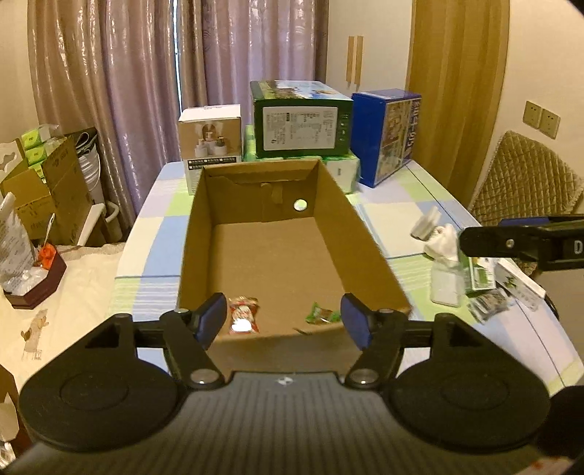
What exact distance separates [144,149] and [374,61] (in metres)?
1.323

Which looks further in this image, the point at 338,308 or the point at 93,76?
the point at 93,76

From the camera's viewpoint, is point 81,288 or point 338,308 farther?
point 81,288

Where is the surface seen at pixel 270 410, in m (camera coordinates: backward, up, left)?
(-0.049, -0.038, 0.003)

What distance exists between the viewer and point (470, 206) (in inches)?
39.95

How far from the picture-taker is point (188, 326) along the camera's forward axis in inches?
3.64

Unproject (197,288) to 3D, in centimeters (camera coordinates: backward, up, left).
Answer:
(-31.3, -6.9, 10.6)

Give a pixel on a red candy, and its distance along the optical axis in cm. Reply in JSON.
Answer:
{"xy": [243, 320], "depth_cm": 35.2}

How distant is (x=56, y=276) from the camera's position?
0.693 m

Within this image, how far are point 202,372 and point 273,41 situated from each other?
62.24 inches

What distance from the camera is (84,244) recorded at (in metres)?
0.945

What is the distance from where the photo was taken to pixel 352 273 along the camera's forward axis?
0.368 meters

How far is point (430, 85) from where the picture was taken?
0.703 meters

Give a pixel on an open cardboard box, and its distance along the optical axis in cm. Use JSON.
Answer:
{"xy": [369, 256], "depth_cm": 31.4}

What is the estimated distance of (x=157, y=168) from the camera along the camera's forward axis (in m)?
1.514

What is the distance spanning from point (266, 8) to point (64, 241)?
147.9 centimetres

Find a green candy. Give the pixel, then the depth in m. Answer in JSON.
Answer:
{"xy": [321, 316], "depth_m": 0.360}

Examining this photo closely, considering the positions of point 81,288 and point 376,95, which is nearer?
point 376,95

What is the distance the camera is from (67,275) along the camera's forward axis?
28.64 inches

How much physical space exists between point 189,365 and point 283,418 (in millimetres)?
30
